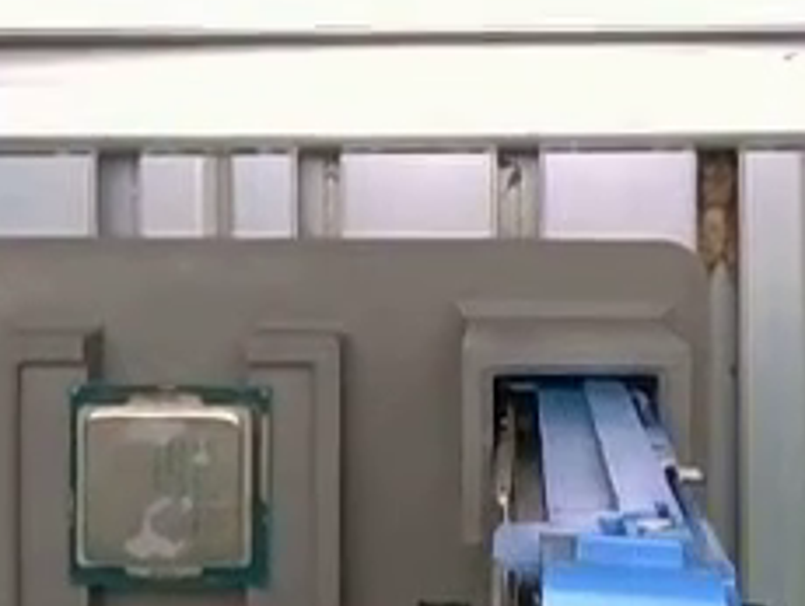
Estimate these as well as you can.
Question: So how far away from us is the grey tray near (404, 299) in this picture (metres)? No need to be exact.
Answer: Estimated at 0.27 m.

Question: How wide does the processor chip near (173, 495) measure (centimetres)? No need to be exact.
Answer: Approximately 4 cm.

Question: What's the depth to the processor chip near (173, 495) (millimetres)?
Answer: 254 mm, roughly.

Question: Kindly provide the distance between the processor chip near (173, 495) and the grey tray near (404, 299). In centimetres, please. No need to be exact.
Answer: Around 6 cm, point to point.

